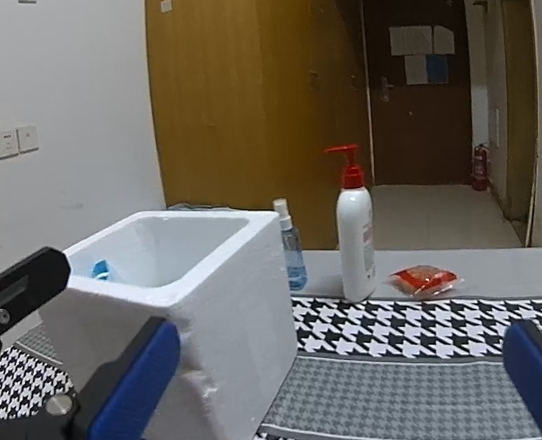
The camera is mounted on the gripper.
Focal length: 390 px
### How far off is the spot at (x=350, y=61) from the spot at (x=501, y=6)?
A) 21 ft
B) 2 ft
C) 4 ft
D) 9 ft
C

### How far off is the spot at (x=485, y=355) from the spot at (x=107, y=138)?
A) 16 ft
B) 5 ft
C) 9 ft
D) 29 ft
B

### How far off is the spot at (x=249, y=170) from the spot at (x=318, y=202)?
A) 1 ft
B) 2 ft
B

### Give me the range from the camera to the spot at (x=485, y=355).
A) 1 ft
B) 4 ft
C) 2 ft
A

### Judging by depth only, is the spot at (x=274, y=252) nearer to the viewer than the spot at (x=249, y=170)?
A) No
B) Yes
B

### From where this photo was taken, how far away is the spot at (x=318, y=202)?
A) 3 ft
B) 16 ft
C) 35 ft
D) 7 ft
D

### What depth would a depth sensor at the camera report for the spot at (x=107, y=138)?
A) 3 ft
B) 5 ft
B

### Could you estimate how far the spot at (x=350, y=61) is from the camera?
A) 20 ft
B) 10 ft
B

